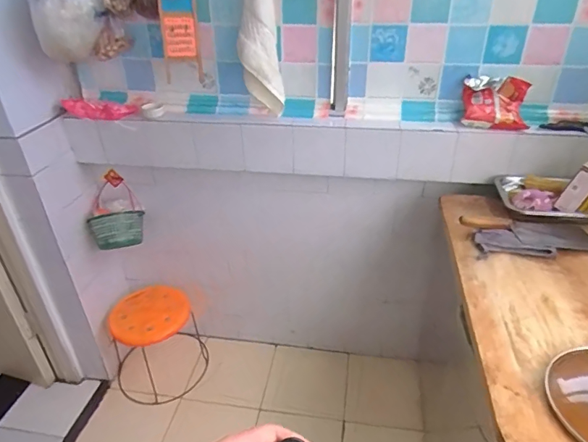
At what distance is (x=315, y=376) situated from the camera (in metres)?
1.723

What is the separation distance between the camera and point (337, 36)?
1.161 m

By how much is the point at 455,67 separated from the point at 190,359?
1331 millimetres

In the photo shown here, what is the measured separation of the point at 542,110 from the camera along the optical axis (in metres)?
1.179

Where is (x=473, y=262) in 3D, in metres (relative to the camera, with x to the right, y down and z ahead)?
(0.391, 0.091, 0.940)

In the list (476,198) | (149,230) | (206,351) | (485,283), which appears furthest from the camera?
(206,351)

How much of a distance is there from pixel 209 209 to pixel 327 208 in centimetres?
42.8

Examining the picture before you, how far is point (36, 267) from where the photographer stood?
1460 millimetres

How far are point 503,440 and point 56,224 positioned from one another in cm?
141.1

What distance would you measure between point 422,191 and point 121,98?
3.219ft

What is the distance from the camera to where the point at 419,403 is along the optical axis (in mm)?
1478

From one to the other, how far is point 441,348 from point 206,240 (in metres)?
0.955

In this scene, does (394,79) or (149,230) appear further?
(149,230)

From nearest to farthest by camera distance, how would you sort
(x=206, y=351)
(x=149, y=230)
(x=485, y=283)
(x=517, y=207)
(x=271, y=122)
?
(x=485, y=283), (x=517, y=207), (x=271, y=122), (x=149, y=230), (x=206, y=351)

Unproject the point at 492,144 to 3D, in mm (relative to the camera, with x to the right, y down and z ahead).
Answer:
(529, -204, 1150)

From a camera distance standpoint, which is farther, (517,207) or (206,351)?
(206,351)

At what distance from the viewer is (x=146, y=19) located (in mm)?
1231

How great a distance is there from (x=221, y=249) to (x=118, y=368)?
23.96 inches

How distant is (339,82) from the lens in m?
1.226

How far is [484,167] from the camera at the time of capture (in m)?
1.183

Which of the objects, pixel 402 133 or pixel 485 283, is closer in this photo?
pixel 485 283

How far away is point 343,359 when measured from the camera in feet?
5.635

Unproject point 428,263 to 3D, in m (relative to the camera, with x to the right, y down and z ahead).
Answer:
(0.460, 0.145, 1.476)
